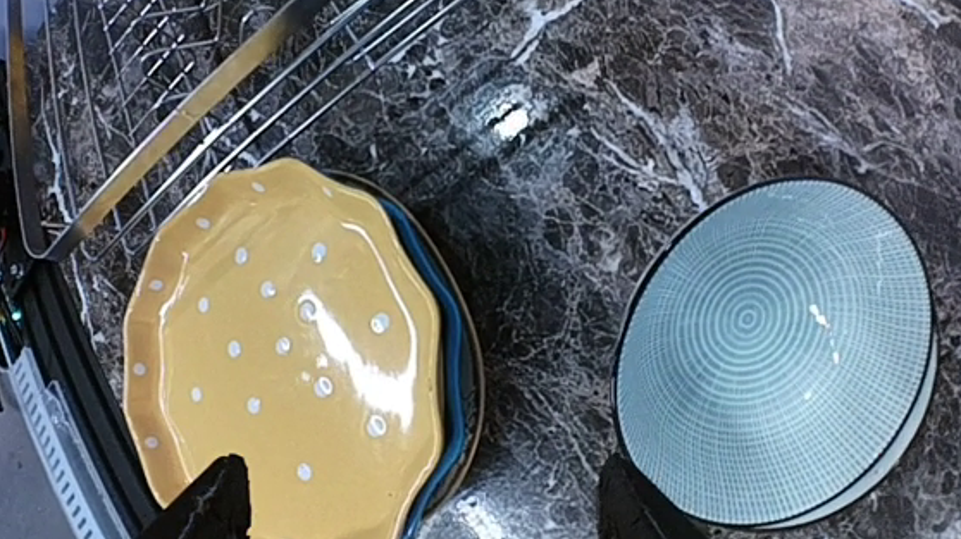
From the wrist camera view, how far is the yellow dotted plate at (283, 328) from the fingertips, in mm? Just the number.
175
